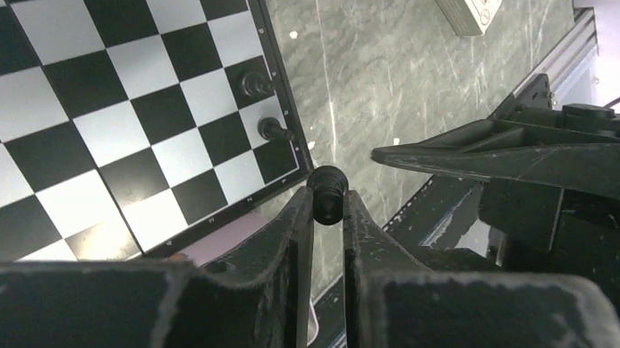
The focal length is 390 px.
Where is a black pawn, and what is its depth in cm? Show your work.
Position in the image: (256, 83)
Edges: (240, 85), (273, 85)
Size in the image = 273 - 240 = 33 px
Physical size ≈ 2.5 cm
Distance from the camera = focal length × physical size / size in the image = 390 × 2.5 / 33 = 29.5 cm
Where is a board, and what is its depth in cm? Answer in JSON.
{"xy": [122, 157], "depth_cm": 23.7}
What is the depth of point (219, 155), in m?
0.276
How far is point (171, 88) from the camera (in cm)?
24.8
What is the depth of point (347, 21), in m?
0.345
